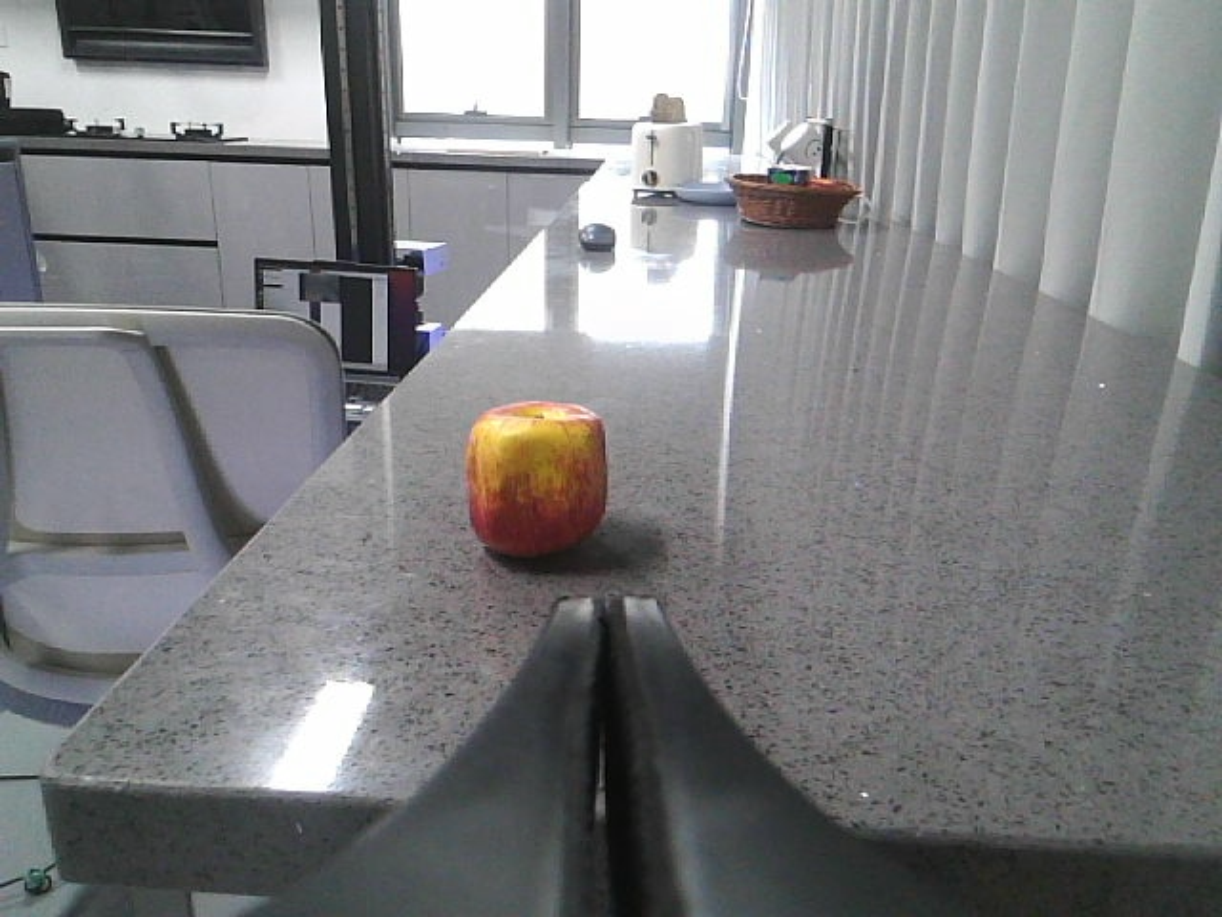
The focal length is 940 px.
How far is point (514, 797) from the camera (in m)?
0.073
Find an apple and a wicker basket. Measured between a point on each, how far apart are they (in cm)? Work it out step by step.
Apple: pixel (539, 480), depth ≈ 41.9 cm
Wicker basket: pixel (793, 201), depth ≈ 167.4 cm
Gap in the image plane ≈ 55.3 cm
Depth gap = 167.4 - 41.9 = 125.5 cm
Distance = √(gap in the image plane² + depth gap²) = √(55.3² + 125.5²) = 137.1 cm
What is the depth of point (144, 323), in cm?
79.6
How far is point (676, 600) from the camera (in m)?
0.416
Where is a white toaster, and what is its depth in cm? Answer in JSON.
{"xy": [667, 155], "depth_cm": 217.2}
